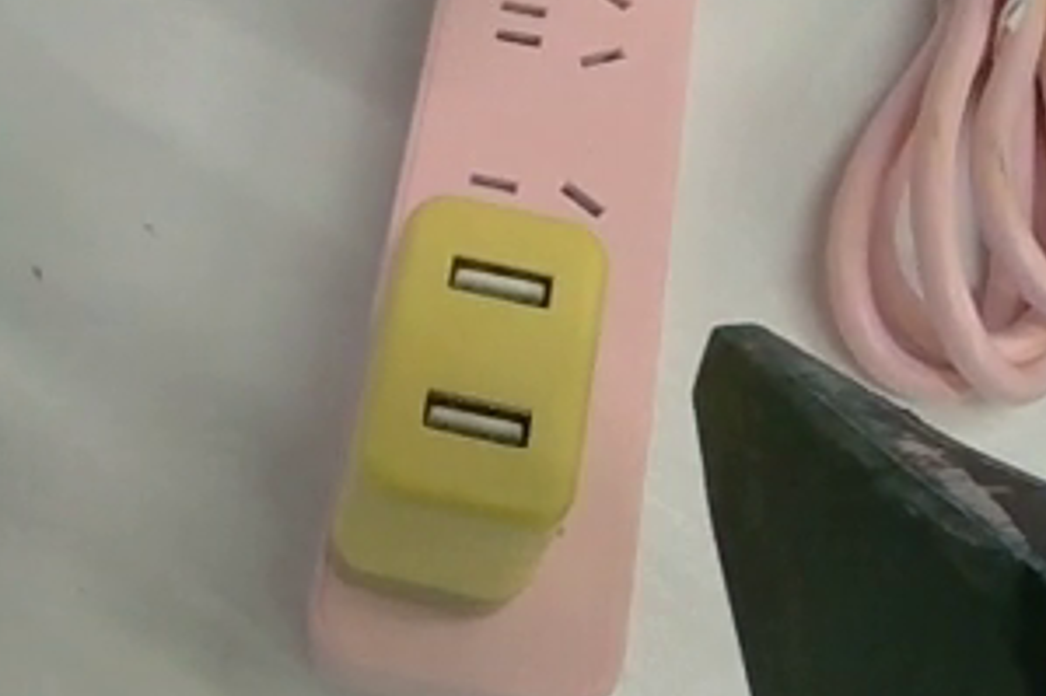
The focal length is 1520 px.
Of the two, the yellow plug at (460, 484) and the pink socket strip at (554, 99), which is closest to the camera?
The yellow plug is closer.

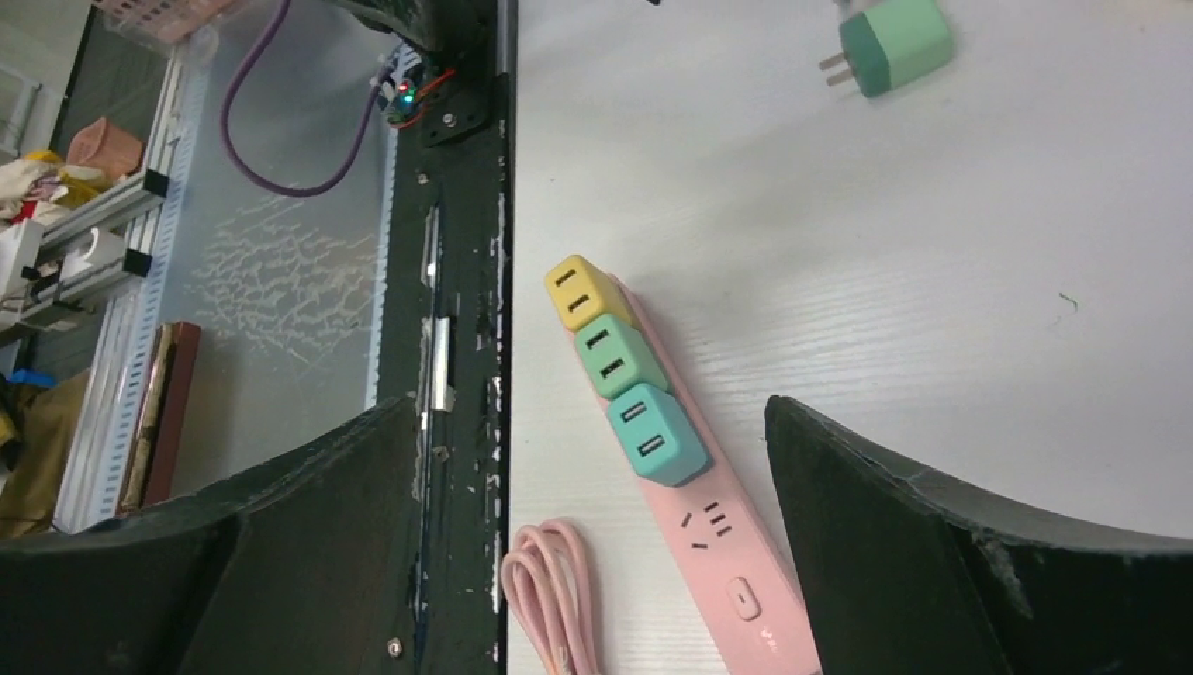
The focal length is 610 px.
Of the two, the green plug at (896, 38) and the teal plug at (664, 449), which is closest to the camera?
The teal plug is closer.

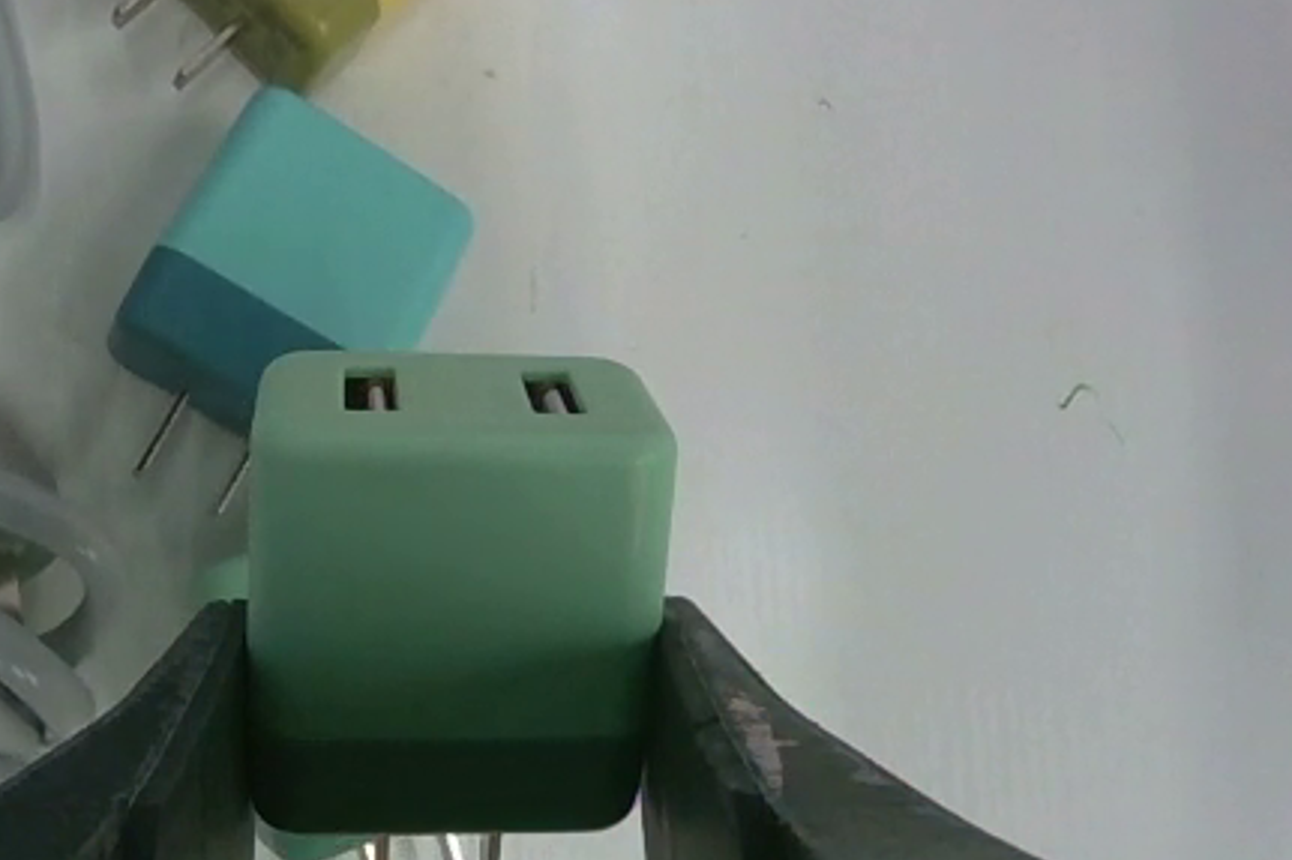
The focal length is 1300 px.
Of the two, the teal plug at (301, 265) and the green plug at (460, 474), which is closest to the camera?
The green plug is closer.

